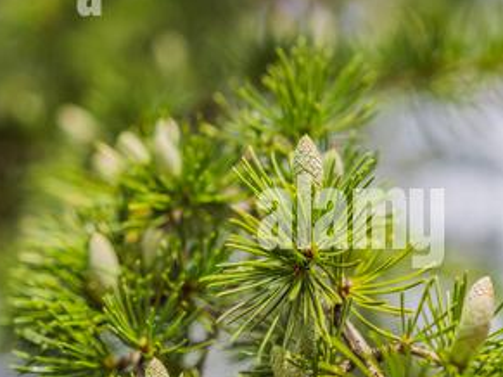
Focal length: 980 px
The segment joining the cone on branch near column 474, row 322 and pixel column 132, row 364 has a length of 0.17 m.
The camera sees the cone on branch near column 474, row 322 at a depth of 0.38 m.
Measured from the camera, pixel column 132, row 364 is 0.45 m away.
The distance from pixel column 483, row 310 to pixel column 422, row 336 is 0.04 m.
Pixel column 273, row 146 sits 0.50 m from the camera.
